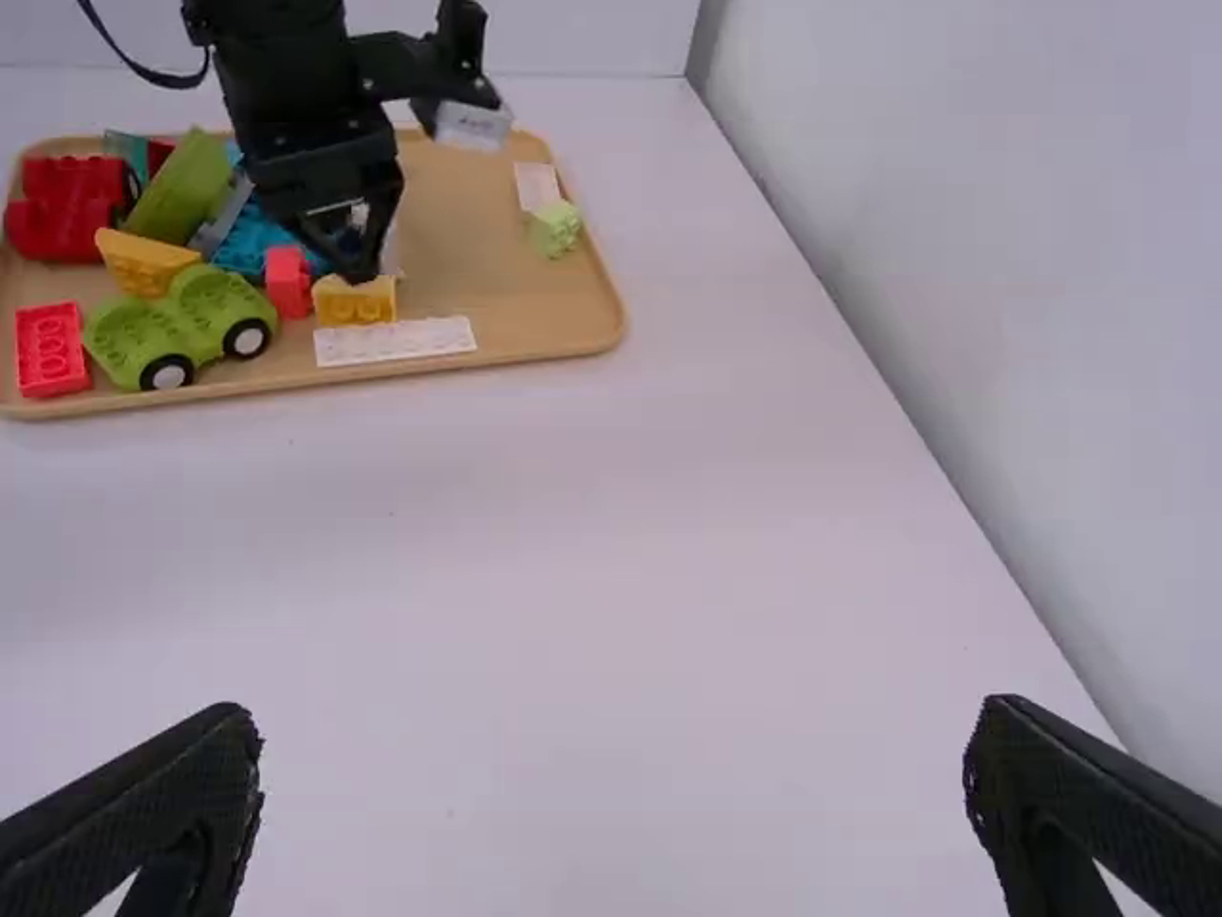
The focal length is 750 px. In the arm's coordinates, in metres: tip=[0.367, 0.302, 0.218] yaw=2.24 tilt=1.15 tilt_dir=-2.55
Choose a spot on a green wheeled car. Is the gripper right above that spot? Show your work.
Green wheeled car: pixel (149, 344)
Where the gripper would land: below the image
Offset right in the image ≈ -0.224 m
Offset up in the image ≈ 0.276 m
Image right, in the arm's axes = (cos(yaw), sin(yaw)) = (cos(2.24), sin(2.24)) = (-0.620, 0.784)
Image up, in the arm's axes = (-sin(yaw), cos(yaw)) = (-0.784, -0.620)
Move = offset right × image right + offset up × image up = -0.224 × (-0.620, 0.784) + 0.276 × (-0.784, -0.620) = (-0.078, -0.347) m
New position = tip + move = (0.367, 0.302) + (-0.078, -0.347) = (0.289, -0.045) m
Length of the move = √((-0.078)² + (-0.347)²) = 0.356 m
Lined up (within 0.02 m)? 0.356 ≥ 0.02, so no
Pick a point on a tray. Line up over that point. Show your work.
Tray: pixel (531, 306)
Where the gripper would land: below the image
Offset right in the image ≈ -0.019 m
Offset up in the image ≈ 0.379 m
Image right, in the arm's axes = (cos(yaw), sin(yaw)) = (cos(2.24), sin(2.24)) = (-0.620, 0.784)
Image up, in the arm's axes = (-sin(yaw), cos(yaw)) = (-0.784, -0.620)
Move = offset right × image right + offset up × image up = -0.019 × (-0.620, 0.784) + 0.379 × (-0.784, -0.620) = (-0.285, -0.250) m
New position = tip + move = (0.367, 0.302) + (-0.285, -0.250) = (0.082, 0.052) m
Length of the move = √((-0.285)² + (-0.250)²) = 0.379 m
Lined up before the move (within 0.02 m)? 0.379 ≥ 0.02, so no
